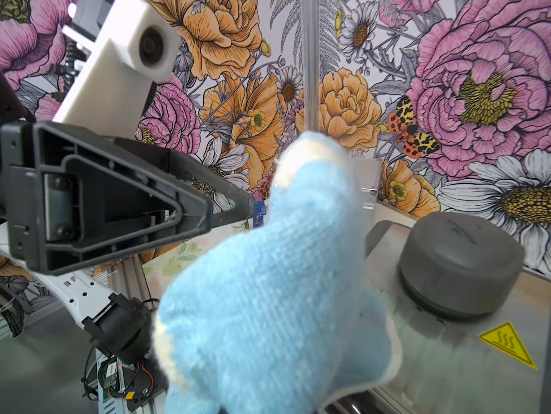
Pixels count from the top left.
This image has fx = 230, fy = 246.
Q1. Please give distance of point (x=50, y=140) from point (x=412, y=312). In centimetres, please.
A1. 25.7cm.

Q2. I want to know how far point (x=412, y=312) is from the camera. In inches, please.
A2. 7.6in.

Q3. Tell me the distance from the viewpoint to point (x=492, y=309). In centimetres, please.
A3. 18.6cm.

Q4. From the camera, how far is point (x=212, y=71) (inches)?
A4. 24.5in.

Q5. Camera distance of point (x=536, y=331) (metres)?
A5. 0.179m.

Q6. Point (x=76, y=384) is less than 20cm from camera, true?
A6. No.

